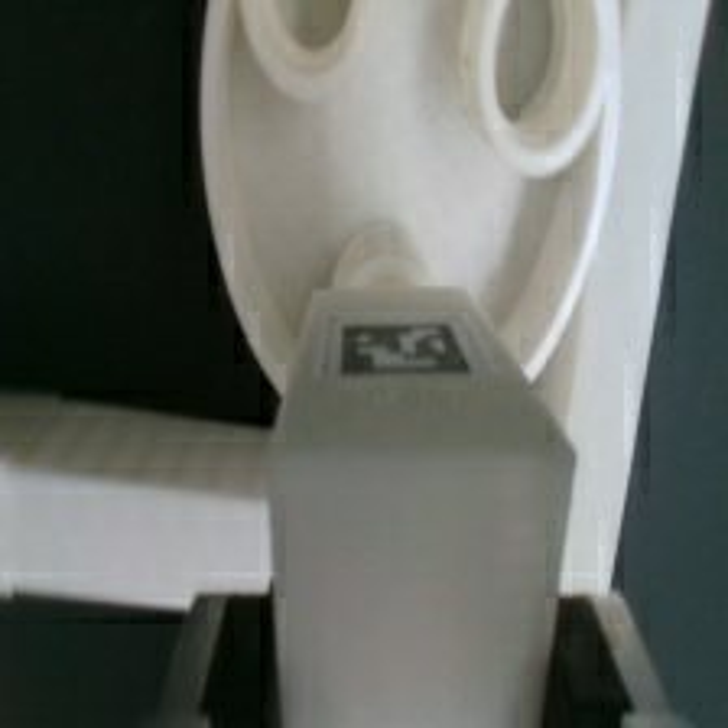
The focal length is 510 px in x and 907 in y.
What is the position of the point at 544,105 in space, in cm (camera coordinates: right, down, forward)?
(4.8, -3.9, 14.2)

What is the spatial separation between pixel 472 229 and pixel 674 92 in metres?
0.053

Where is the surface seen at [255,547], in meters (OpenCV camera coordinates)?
(-0.031, 0.029, 0.141)

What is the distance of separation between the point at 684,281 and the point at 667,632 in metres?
0.074

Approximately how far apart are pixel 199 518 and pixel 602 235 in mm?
114

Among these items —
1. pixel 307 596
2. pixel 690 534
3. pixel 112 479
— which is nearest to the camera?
pixel 307 596

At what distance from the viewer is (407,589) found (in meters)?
0.065

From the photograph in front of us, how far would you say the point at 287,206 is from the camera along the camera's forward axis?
14.5 cm

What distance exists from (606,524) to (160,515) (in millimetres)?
123

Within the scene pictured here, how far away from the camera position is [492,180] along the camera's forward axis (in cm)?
14.8

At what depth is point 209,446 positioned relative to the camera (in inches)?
5.93

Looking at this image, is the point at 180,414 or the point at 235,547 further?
the point at 180,414

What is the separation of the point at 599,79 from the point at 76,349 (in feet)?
0.506

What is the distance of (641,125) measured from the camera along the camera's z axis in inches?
5.01

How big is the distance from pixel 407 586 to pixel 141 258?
0.121 meters

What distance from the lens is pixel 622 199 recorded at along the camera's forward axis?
130 millimetres

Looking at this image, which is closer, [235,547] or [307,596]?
[307,596]

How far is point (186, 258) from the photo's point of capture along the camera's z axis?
0.156 meters

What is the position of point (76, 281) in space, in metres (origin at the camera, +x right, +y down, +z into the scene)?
(-0.088, -0.013, 0.156)

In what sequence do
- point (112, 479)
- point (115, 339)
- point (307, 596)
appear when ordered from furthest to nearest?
point (115, 339), point (112, 479), point (307, 596)

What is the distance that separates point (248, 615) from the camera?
0.260 ft

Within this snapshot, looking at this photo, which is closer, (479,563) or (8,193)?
(479,563)

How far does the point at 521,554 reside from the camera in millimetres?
66
